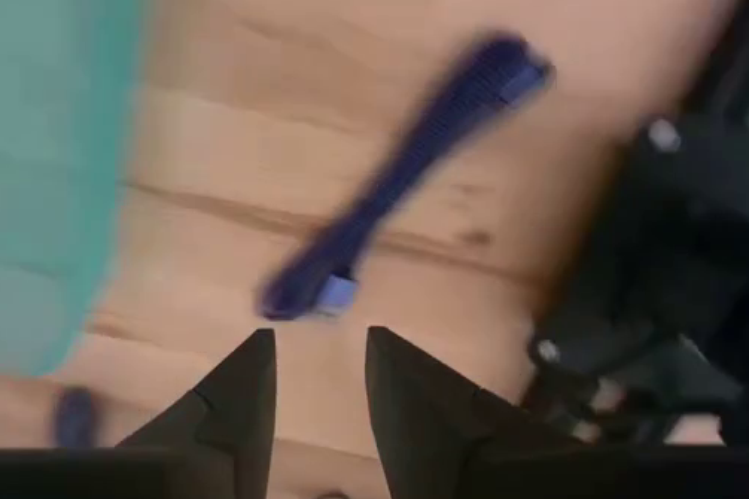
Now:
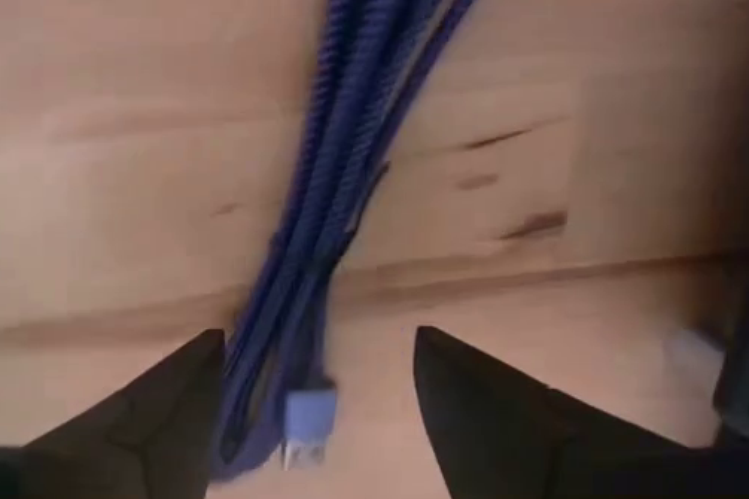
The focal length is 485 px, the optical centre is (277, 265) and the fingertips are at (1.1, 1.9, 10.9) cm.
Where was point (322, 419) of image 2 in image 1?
[346, 296]
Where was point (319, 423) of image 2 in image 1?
[344, 297]
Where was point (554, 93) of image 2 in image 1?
[507, 177]
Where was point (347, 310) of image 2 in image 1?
[375, 246]
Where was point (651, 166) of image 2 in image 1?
[537, 229]
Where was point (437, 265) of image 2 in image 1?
[426, 241]
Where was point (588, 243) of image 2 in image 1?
[499, 257]
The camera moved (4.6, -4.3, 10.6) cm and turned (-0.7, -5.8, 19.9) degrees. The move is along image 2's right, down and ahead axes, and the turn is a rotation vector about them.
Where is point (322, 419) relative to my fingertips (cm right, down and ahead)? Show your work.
Same point in image 1: (346, 296)
Lens distortion: small
Corrected for the turn = (346, 296) rotated by (0.7, 5.8, -19.9) degrees = (402, 256)
Shift in y = 256 - 419 = -163 px
Pixels from centre = 256 - 265 = -9 px
Depth = (focal length * move down - pixels from centre * move ahead) / shift = (485 * (-4.3) - (-9) * 10.6) / (-163) = (-2085.5 - (-95.4)) / (-163) = -1990.1 / (-163) = 12.2 cm
Right of the camera = (x - centre x) * depth / focal length = (322 - 277) * 12.2 / 485 = 1.1 cm
Down from the camera = (y - centre y) * depth / focal length = (419 - 265) * 12.2 / 485 = 3.9 cm
From the fingertips = (right, down, depth) - fingertips = (1.1, 3.9, 12.2) - (1.1, 1.9, 10.9) = (0.0, 2.0, 1.3) cm
Between the fingers? no
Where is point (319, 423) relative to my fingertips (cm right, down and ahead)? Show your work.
Same point in image 1: (344, 297)
Lens distortion: small
Corrected for the turn = (344, 297) rotated by (0.7, 5.8, -19.9) degrees = (400, 258)
Shift in y = 258 - 423 = -165 px
Pixels from centre = 258 - 265 = -7 px
Depth = (focal length * move down - pixels from centre * move ahead) / shift = (485 * (-4.3) - (-7) * 10.6) / (-165) = (-2085.5 - (-74.2)) / (-165) = -2011.3 / (-165) = 12.2 cm
Right of the camera = (x - centre x) * depth / focal length = (319 - 277) * 12.2 / 485 = 1.1 cm
Down from the camera = (y - centre y) * depth / focal length = (423 - 265) * 12.2 / 485 = 4.0 cm
From the fingertips = (right, down, depth) - fingertips = (1.1, 4.0, 12.2) - (1.1, 1.9, 10.9) = (0.0, 2.1, 1.3) cm
Between the fingers? no
